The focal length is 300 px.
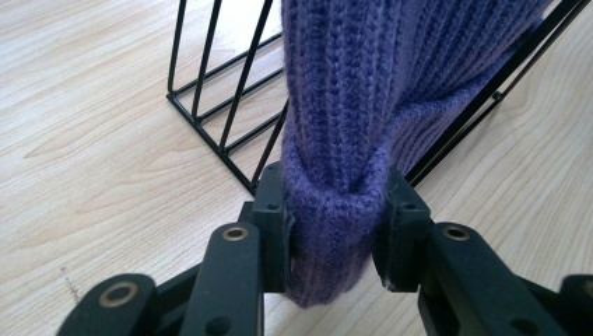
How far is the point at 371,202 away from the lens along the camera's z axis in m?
0.071

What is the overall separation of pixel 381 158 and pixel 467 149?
0.536ft

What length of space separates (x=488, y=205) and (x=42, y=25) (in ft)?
1.169

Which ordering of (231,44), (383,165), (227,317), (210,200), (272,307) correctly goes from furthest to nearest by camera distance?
1. (231,44)
2. (210,200)
3. (272,307)
4. (383,165)
5. (227,317)

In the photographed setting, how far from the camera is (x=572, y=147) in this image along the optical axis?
0.696 ft

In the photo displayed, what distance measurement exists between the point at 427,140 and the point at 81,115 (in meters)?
0.217

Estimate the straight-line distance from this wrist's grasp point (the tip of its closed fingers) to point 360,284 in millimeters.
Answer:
79

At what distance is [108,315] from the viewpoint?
0.051 metres

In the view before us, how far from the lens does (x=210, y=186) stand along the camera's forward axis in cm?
18.4

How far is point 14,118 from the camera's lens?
20.0cm

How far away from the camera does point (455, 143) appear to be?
0.208 metres

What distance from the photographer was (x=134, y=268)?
0.160 meters

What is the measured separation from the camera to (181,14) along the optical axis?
0.179 meters

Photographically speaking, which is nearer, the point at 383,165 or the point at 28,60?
the point at 383,165

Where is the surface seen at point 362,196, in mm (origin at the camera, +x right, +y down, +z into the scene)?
(16, 7, 72)

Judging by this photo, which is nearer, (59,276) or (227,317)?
(227,317)

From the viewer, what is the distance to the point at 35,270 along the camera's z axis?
0.515ft

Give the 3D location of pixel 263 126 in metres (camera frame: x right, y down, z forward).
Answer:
(-0.022, -0.028, 0.204)

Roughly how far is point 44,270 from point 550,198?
0.298 meters

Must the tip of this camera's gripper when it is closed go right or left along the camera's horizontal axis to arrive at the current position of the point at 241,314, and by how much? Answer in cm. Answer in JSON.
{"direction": "left", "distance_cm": 1.9}

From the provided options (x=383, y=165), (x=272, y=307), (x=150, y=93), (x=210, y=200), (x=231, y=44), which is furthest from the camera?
(x=231, y=44)

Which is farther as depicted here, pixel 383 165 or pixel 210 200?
pixel 210 200

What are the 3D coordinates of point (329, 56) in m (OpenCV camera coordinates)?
(0.006, -0.022, 0.060)

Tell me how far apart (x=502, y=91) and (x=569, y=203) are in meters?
0.093

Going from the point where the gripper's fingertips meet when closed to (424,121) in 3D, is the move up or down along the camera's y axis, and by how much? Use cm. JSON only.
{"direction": "up", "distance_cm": 2.1}

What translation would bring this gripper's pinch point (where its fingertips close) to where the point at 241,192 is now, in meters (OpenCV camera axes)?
(-0.043, 0.007, 0.070)

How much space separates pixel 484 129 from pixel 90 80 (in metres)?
0.287
